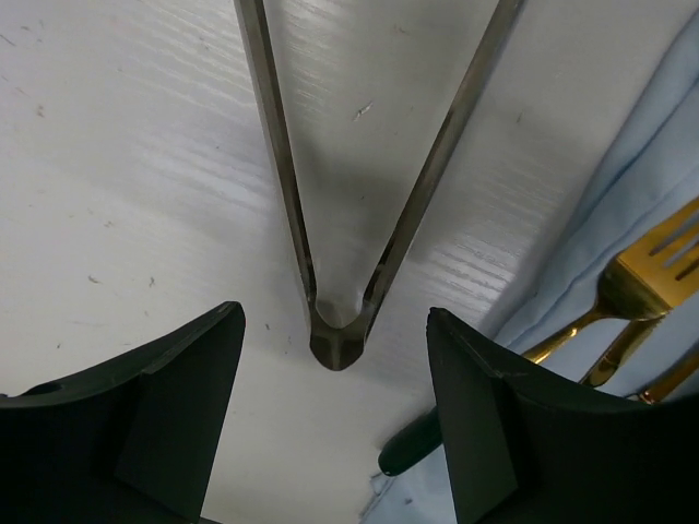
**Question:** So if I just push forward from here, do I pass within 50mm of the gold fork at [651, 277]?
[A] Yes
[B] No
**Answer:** B

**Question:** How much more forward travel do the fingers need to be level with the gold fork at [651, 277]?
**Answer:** 6mm.

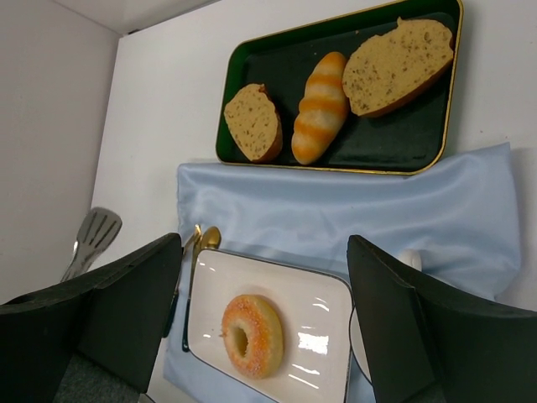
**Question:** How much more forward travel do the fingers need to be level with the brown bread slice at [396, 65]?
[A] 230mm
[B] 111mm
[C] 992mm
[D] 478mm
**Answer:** A

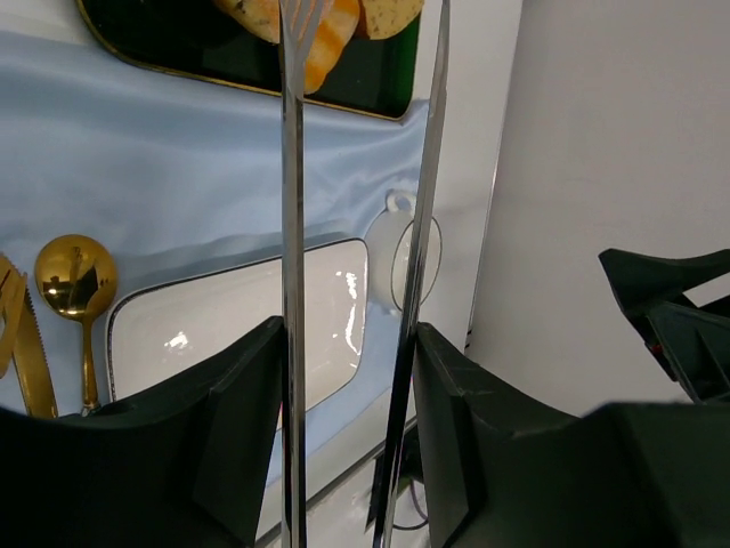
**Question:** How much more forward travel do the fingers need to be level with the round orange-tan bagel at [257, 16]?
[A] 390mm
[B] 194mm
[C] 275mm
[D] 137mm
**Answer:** B

